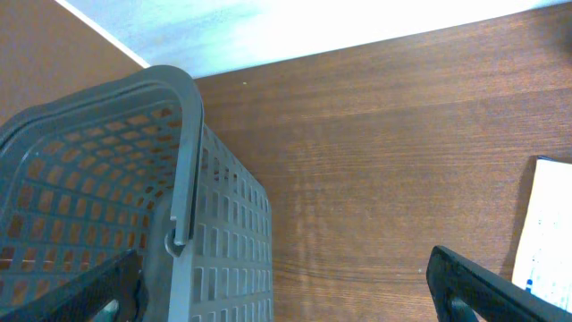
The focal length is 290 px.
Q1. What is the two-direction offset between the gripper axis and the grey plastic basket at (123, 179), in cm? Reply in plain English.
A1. It's 25.4 centimetres left and 15.0 centimetres down.

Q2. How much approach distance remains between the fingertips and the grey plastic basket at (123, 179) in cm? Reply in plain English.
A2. 31.8 centimetres along the approach axis.

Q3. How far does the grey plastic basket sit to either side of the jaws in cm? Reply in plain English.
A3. 25.4 centimetres left, more or less.

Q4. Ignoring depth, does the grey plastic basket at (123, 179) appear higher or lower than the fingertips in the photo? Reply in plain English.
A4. The grey plastic basket at (123, 179) is higher in the photo.

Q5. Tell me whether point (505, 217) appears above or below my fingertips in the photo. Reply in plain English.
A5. In the photo, point (505, 217) is above the fingertips.

